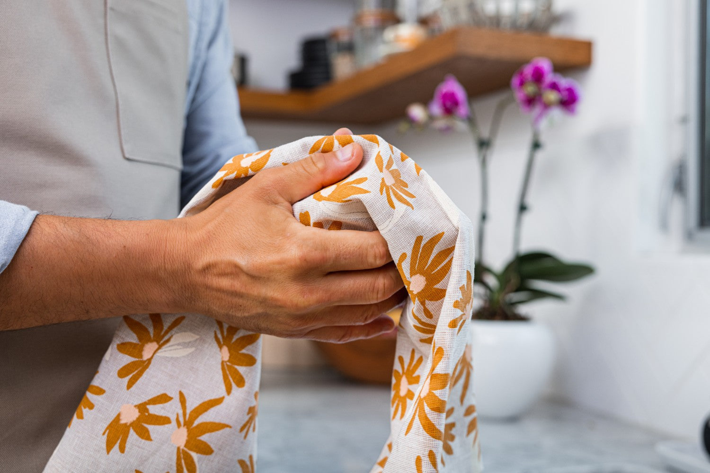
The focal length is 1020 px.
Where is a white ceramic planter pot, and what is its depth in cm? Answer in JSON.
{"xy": [510, 365], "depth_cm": 134.3}
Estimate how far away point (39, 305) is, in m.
0.885
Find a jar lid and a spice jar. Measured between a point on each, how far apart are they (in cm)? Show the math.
Jar lid: pixel (376, 18), depth ≈ 170.7 cm
Spice jar: pixel (370, 35), depth ≈ 171.9 cm
Offset across the image ≈ 2.6 cm
Depth offset = 171.9 − 170.7 = 1.2 cm
Straight-line distance = √(offset across the image² + depth offset²) = √(2.6² + 1.2²) = 2.9 cm
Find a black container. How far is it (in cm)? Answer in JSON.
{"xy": [312, 65], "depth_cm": 190.1}
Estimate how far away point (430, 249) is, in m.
0.890
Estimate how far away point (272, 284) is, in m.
0.880
